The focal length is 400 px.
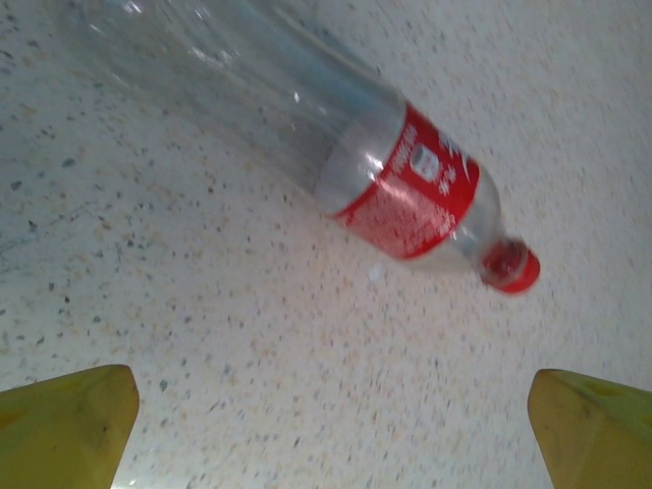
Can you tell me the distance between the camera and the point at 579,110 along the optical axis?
31.3 centimetres

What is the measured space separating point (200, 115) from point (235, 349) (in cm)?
10.6

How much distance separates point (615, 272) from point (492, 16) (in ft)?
0.786

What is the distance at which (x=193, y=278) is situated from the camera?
17.2cm

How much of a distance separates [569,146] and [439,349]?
7.78 inches

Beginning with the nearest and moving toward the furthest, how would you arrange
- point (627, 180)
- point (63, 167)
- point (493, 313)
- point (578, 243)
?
point (63, 167), point (493, 313), point (578, 243), point (627, 180)

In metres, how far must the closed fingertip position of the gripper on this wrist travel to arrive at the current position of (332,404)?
0.123

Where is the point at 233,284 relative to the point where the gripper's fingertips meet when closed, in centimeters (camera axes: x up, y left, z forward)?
(1.6, 4.3, 8.8)

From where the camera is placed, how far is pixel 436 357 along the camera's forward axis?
241 mm

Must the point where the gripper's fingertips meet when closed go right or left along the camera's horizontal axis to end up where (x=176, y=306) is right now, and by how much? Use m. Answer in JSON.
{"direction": "left", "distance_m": 0.065}

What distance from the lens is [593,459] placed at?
72mm

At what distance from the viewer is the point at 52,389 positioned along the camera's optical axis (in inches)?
3.03

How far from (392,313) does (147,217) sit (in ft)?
0.449

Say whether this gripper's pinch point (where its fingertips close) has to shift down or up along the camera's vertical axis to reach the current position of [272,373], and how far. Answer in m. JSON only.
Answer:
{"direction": "down", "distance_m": 0.028}

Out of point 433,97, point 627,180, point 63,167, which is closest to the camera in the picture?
point 63,167

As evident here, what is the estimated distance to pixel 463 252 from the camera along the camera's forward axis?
0.568 ft

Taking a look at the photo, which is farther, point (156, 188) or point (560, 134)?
point (560, 134)

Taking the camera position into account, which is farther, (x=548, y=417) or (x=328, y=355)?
(x=328, y=355)

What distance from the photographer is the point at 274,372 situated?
19.0 centimetres

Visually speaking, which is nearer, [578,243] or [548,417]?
[548,417]

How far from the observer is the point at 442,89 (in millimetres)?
242

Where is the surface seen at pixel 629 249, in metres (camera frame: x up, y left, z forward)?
(-0.005, -0.272, 0.352)

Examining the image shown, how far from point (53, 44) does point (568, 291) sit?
0.352 meters

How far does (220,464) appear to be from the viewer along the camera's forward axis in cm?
17.8

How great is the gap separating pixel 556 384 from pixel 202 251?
14.0cm

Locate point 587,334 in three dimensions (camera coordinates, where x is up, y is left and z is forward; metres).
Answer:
(-0.074, -0.214, 0.321)

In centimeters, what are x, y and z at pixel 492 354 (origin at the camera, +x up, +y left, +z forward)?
(-7.4, -11.2, 26.5)
